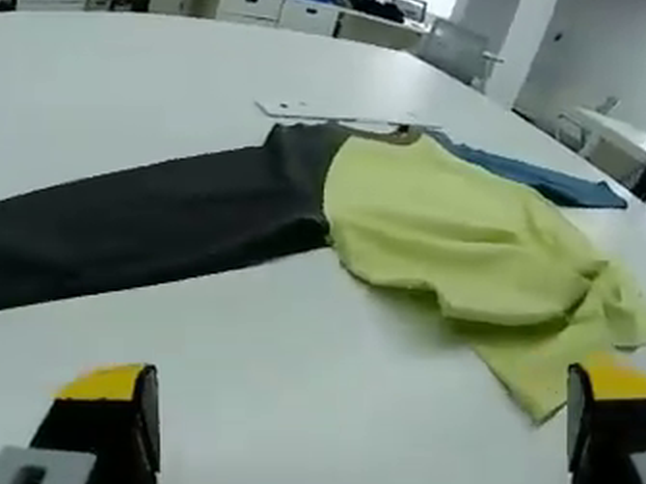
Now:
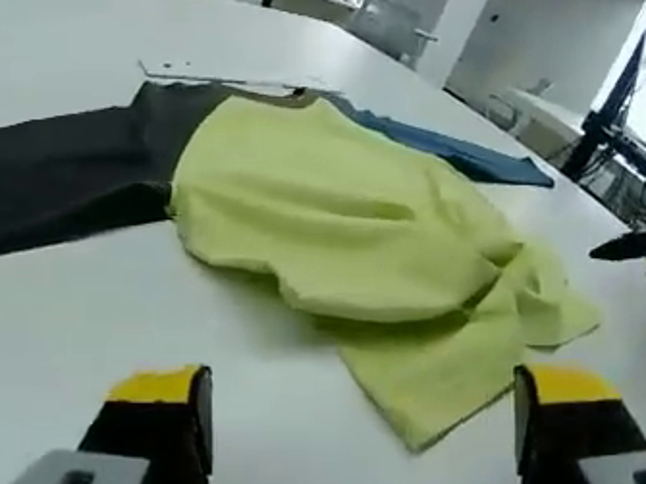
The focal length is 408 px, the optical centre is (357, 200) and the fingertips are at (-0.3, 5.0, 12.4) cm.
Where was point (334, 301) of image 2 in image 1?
[475, 310]
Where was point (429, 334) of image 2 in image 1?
[539, 335]
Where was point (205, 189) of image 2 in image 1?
[354, 222]
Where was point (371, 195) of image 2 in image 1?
[479, 223]
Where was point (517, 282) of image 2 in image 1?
[604, 293]
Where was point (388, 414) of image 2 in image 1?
[517, 396]
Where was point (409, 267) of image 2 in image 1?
[522, 282]
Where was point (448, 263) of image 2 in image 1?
[549, 278]
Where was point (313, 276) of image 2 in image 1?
[454, 291]
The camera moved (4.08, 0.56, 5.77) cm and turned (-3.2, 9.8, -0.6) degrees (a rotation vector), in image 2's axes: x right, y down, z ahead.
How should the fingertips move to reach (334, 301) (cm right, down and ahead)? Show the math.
In image 1: (475, 310)
Lens distortion: too large to triangulate
Depth by eye ≈ 19.1 cm
Right of the camera ≈ -1.1 cm
Down from the camera ≈ 4.9 cm
From the fingertips = (right, down, depth) - fingertips = (-1.1, 4.9, 19.1) - (-0.3, 5.0, 12.4) = (-0.8, -0.1, 6.7) cm
Would closing now pinch that exact spot? no
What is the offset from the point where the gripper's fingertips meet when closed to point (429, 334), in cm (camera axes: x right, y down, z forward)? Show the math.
In image 1: (539, 335)
Lens distortion: too large to triangulate
Depth by eye ≈ 22.2 cm
Right of the camera ≈ 4.1 cm
Down from the camera ≈ 7.7 cm
From the fingertips = (right, down, depth) - fingertips = (4.1, 7.7, 22.2) - (-0.3, 5.0, 12.4) = (4.4, 2.7, 9.8) cm
Would closing now pinch that exact spot? no
